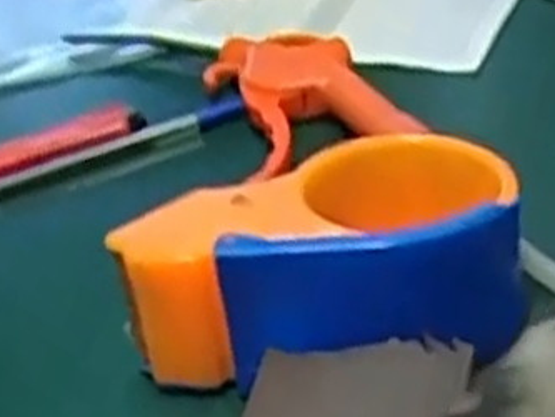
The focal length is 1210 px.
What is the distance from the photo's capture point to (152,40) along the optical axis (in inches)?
25.33

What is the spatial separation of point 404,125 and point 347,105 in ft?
0.11

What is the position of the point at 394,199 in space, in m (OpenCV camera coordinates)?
(0.043, -0.003, 0.443)

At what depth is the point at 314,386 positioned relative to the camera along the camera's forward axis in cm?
38.4

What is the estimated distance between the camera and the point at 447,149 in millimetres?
440

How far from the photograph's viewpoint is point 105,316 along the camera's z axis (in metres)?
0.48

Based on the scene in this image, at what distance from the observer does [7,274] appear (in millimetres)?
517

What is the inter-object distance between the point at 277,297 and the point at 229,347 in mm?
27

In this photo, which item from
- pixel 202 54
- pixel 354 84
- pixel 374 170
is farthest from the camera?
pixel 202 54

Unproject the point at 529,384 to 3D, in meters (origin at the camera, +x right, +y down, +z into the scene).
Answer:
(0.051, 0.036, 0.242)

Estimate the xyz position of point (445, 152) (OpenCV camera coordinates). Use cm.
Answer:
(6.1, -2.0, 44.0)

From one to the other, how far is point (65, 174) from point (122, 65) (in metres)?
0.11

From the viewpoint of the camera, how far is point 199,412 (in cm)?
42.1

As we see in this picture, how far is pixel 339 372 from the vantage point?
15.24 inches

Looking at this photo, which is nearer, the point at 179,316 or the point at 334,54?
the point at 179,316

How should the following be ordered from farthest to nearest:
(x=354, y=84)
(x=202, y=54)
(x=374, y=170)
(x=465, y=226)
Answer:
(x=202, y=54) → (x=354, y=84) → (x=374, y=170) → (x=465, y=226)

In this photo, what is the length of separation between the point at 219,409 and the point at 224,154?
0.18 m

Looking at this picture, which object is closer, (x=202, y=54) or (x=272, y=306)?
(x=272, y=306)

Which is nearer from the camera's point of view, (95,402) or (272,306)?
(272,306)

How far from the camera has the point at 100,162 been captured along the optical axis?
1.862 ft

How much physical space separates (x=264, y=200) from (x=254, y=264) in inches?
1.36

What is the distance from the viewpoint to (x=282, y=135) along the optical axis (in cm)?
52.5

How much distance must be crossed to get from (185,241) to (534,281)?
0.13m
